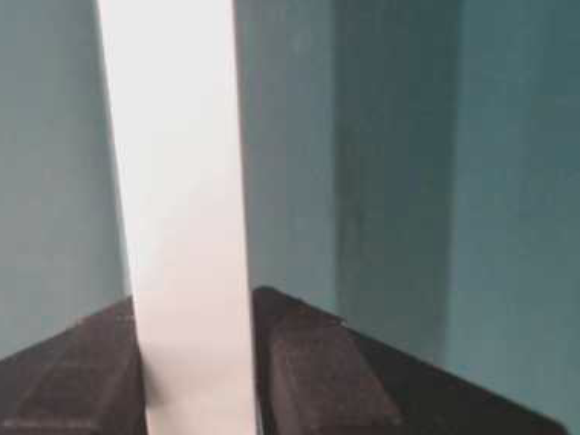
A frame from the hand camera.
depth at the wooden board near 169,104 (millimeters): 114
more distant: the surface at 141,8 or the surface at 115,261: surface at 115,261
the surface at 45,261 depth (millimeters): 284
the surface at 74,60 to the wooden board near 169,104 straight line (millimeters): 157
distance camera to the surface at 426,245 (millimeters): 287
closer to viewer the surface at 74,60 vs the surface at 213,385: surface at 213,385
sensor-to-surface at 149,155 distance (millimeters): 116
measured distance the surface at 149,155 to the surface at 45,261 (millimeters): 177
